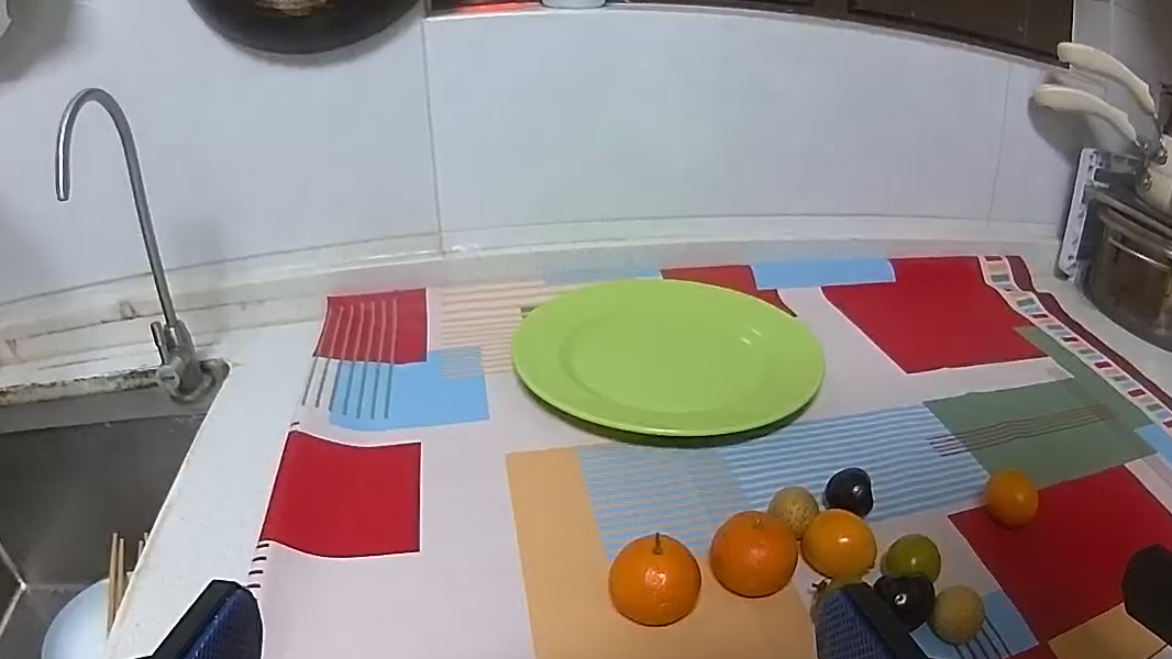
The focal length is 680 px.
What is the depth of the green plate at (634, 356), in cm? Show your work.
Actual size: about 21.5 cm
Edge pixels: (512, 345), (823, 371)
Size in pixels = sqrt((823 - 512)^2 + (371 - 345)^2) = 312 px
Depth = focal length * actual size / size in pixels = 680 * 21.5 / 312 = 46.9 cm
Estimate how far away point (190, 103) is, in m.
0.47
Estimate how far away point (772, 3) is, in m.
0.54
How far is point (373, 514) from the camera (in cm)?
35.4
